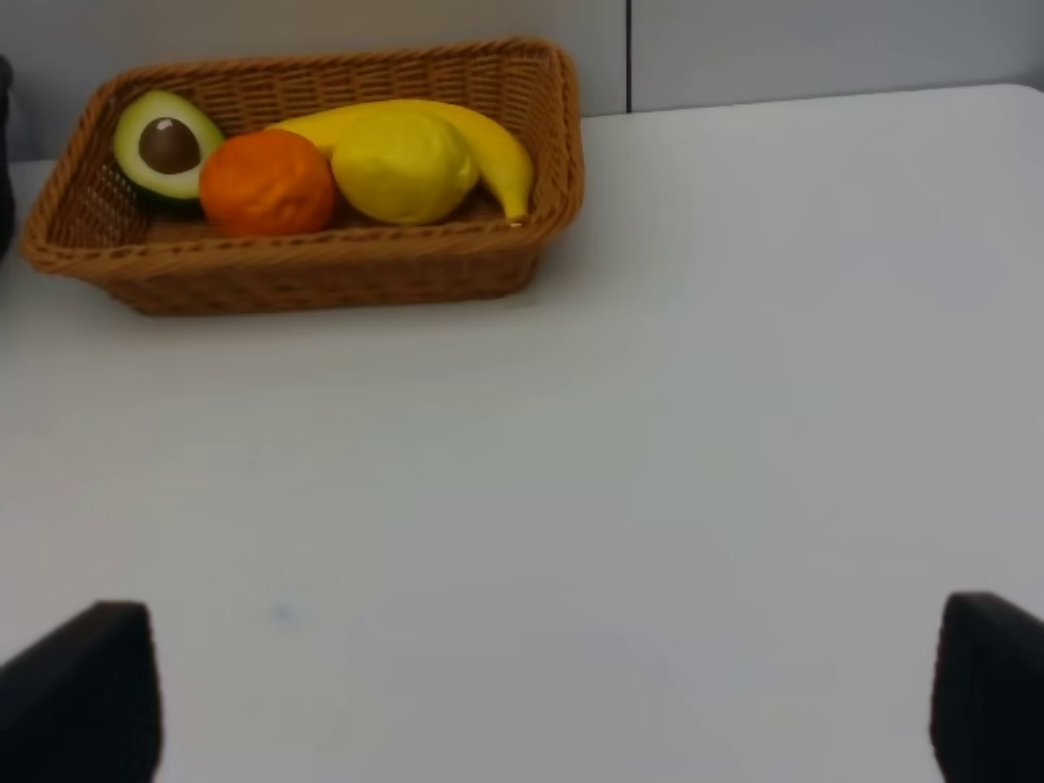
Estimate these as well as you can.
<question>Which side of the orange @ x=266, y=183 would you tap to send it toward the middle of the picture, right or left?</question>
<answer>left</answer>
<question>If the picture stays fixed, which way must the frame move to put the orange @ x=266, y=183 in the centre, left or right?</question>
<answer>left</answer>
